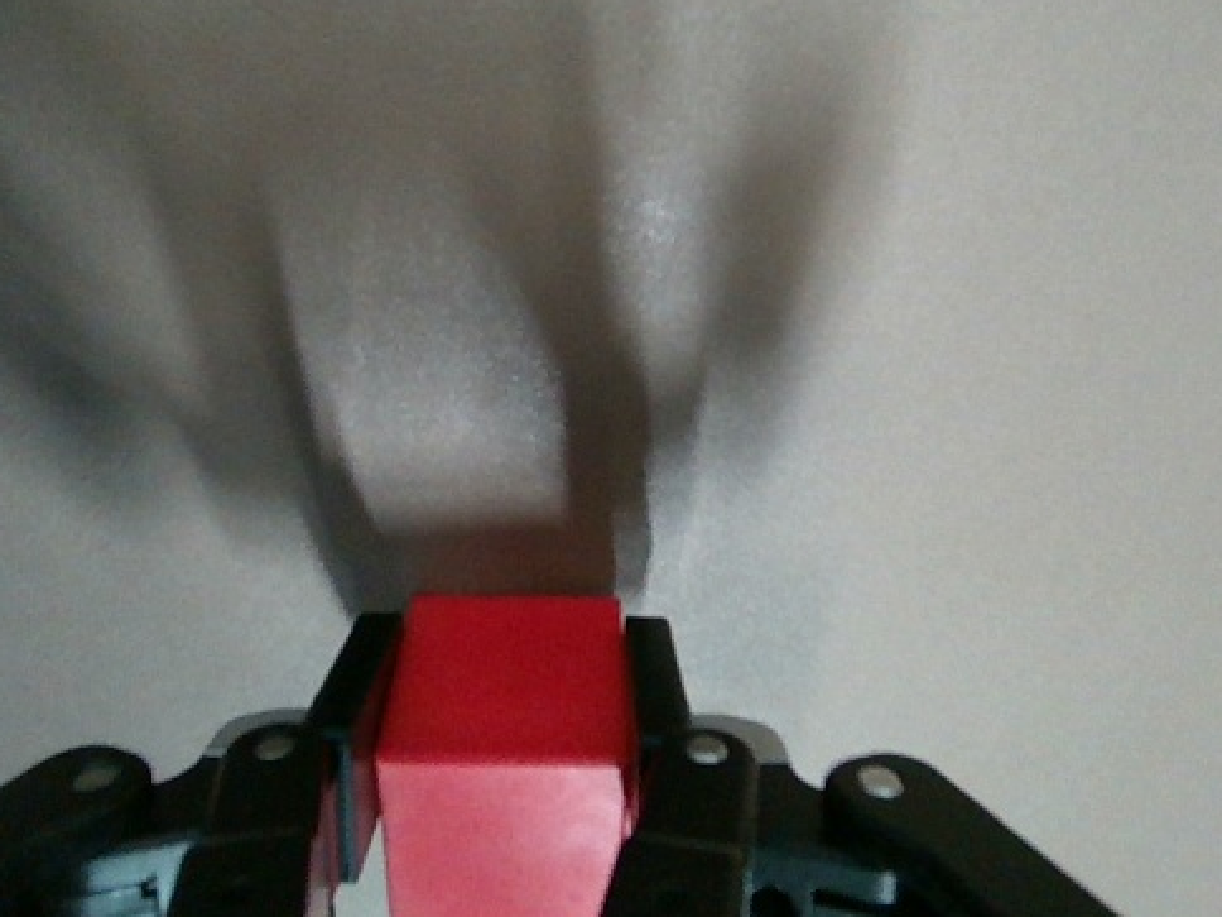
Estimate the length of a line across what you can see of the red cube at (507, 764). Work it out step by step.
Real span ≈ 3.2 cm
Opposite edges: (377, 764), (634, 764)
Span in pixels = 634 − 377 = 257 px
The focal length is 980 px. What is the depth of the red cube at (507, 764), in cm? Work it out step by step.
Depth = focal length × real span / span in pixels = 980 × 3.2 / 257 = 12.2 cm
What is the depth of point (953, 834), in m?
0.100
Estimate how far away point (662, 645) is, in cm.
14.8
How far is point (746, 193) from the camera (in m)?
0.122
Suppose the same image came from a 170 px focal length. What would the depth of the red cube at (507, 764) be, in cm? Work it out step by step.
Depth = focal length × real span / span in pixels = 170 × 3.2 / 257 = 2.1 cm
